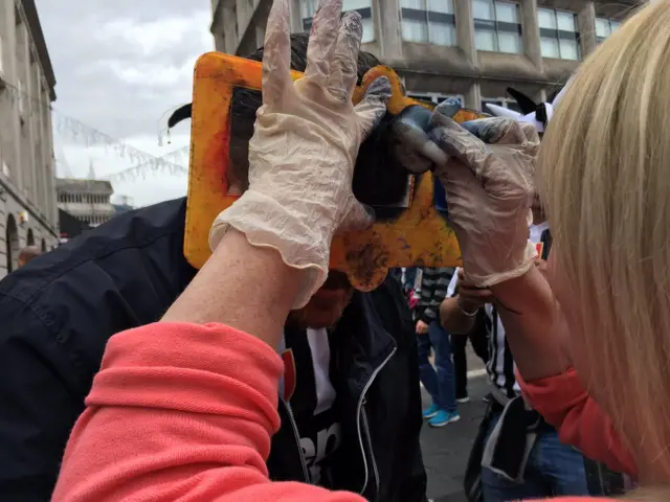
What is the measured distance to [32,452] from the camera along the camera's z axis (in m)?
0.90

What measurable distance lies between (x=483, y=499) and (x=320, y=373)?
128 cm

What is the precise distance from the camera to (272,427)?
27.8 inches

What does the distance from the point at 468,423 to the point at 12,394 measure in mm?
4212

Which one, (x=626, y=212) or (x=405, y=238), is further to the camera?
(x=405, y=238)

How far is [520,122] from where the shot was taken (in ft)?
3.64

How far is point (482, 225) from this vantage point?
1.09m

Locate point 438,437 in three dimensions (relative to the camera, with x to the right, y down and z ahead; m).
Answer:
(0.82, 1.49, 4.29)

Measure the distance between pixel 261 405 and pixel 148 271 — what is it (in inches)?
20.4

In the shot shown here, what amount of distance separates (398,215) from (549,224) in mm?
493

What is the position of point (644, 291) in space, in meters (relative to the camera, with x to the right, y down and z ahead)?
(0.35, 0.05, 0.60)

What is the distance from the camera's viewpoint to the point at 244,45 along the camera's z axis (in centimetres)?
2038

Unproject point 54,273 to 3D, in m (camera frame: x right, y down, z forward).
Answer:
(-0.53, 0.04, 1.01)

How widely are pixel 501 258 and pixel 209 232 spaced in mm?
627

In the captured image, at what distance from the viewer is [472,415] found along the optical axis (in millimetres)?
4738

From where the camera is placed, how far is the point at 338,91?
0.96 meters

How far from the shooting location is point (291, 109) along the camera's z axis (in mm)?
916

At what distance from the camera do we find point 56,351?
93 cm

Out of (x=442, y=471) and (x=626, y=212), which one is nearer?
(x=626, y=212)

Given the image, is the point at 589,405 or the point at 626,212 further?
the point at 589,405

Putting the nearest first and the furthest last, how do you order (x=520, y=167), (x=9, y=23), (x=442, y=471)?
(x=520, y=167), (x=442, y=471), (x=9, y=23)

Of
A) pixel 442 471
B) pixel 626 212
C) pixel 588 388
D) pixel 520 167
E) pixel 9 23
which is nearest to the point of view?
pixel 626 212

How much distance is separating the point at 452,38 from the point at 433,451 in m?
15.7
